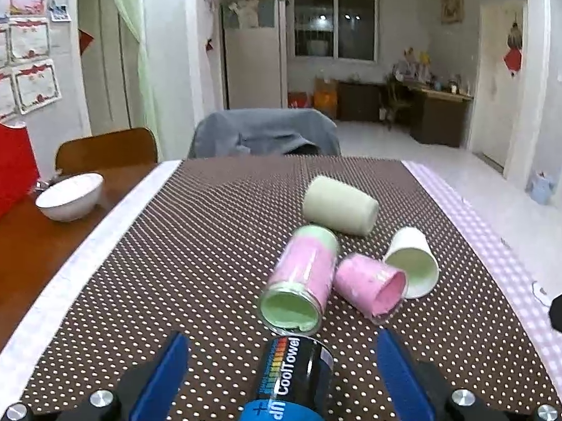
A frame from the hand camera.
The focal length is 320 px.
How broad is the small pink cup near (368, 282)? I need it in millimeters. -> About 58 millimeters, judging by the image.
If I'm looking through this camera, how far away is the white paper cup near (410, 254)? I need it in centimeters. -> I'd estimate 36.1 centimeters.
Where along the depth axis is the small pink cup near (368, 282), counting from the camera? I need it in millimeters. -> Approximately 327 millimeters.
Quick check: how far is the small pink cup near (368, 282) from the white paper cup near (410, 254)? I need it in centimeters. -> It's about 7.9 centimeters.
